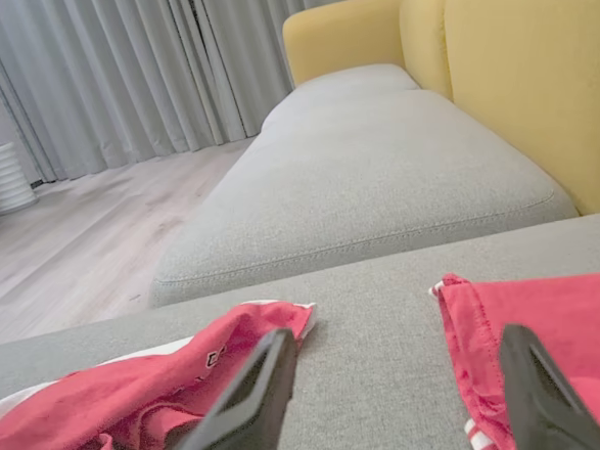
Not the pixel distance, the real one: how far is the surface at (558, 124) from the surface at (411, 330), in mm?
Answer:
497 millimeters
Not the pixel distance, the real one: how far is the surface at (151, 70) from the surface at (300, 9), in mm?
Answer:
1059 millimeters
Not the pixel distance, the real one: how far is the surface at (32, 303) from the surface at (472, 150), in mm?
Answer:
1499 millimeters
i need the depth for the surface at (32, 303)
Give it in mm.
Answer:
1711 millimeters
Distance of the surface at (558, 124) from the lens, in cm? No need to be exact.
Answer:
65 centimeters
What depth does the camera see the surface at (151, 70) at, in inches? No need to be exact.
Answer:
147 inches
